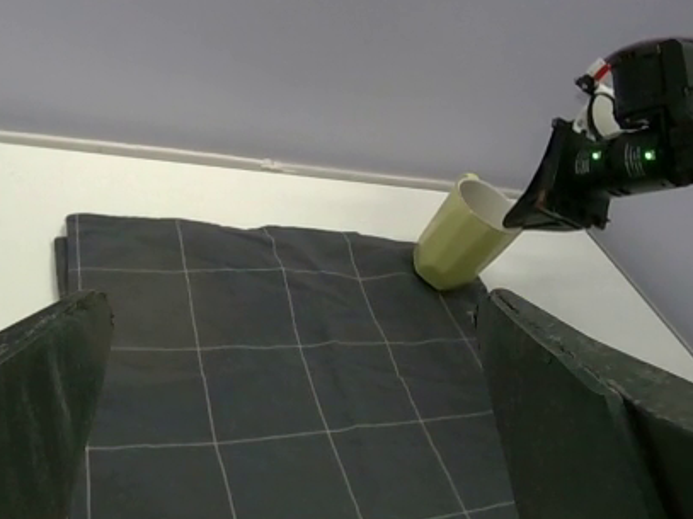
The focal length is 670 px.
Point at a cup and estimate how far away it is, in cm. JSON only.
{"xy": [463, 239], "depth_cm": 68.3}
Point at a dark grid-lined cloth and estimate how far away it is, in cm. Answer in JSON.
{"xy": [293, 448], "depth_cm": 52.1}
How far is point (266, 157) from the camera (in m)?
0.849
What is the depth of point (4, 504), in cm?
10.1
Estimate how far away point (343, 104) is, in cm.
83.0
